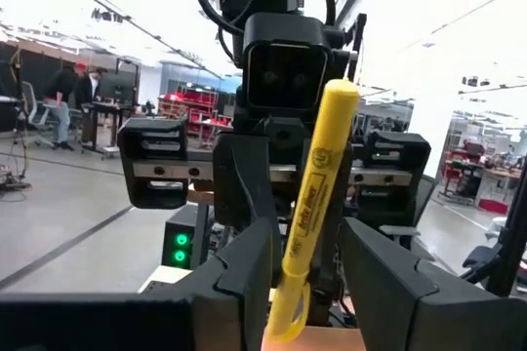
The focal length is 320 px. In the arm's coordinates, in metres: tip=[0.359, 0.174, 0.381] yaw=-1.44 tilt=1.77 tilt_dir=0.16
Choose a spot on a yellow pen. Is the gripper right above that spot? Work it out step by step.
Yellow pen: at (307, 227)
Going straight down, the gripper lands at: (312, 233)
Error right in the picture ≈ -0.002 m
Error up in the picture ≈ 0.003 m
Picture right, in the arm's axes = (cos(yaw), sin(yaw)) = (cos(-1.44), sin(-1.44)) = (0.130, -0.991)
Picture up, in the arm's axes = (-sin(yaw), cos(yaw)) = (0.991, 0.130)
Move = error right * picture right + error up * picture up = -0.002 * (0.130, -0.991) + 0.003 * (0.991, 0.130) = (0.003, 0.002) m
Goal = tip + move = (0.359, 0.174) + (0.003, 0.002) = (0.362, 0.176) m
Length of the move = sqrt(0.003^2 + 0.002^2) = 0.004 m
Lined up (within 0.02 m)? 0.004 < 0.02, so yes
